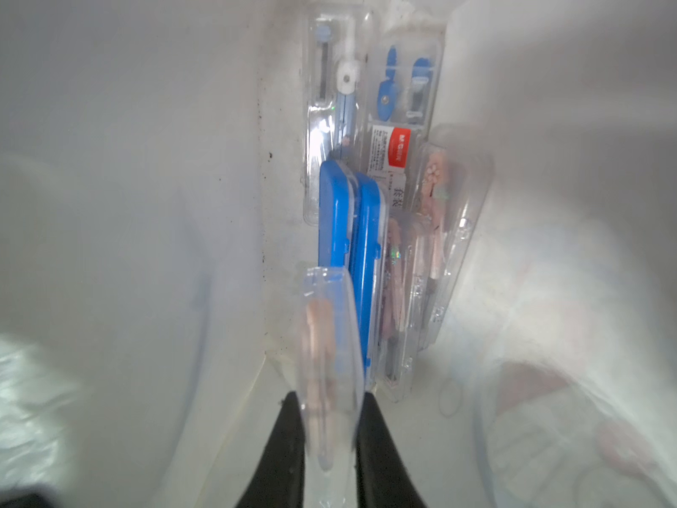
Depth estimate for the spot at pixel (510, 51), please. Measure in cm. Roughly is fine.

15 cm from the camera.

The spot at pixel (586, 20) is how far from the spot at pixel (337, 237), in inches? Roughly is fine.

Roughly 6 in.

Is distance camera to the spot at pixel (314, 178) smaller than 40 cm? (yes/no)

Yes

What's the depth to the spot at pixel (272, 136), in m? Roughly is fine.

The spot at pixel (272, 136) sits about 0.21 m away.

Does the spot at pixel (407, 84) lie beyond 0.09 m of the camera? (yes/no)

Yes

